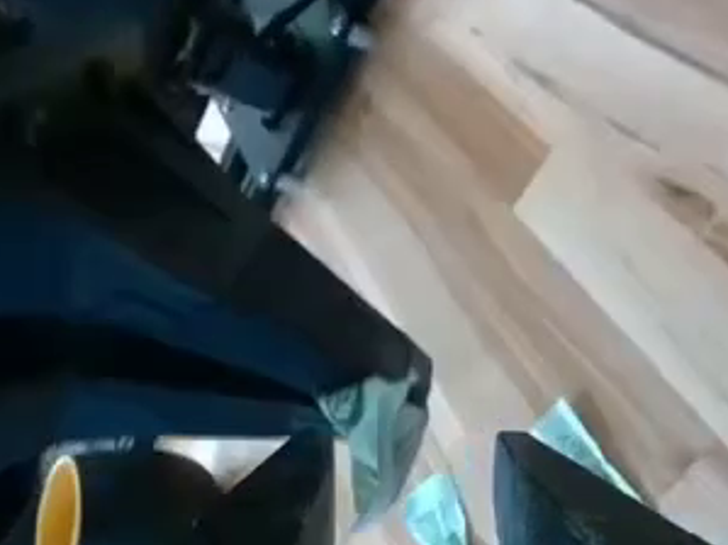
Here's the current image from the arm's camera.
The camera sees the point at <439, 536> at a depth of 35.6 centimetres.
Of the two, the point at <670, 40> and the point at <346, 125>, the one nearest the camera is the point at <670, 40>.
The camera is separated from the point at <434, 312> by 39.8 centimetres.
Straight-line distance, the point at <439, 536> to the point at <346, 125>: 26.9 centimetres.
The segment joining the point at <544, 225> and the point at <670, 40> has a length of 8.7 centimetres.
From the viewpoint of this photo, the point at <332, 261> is 49.2 centimetres away.
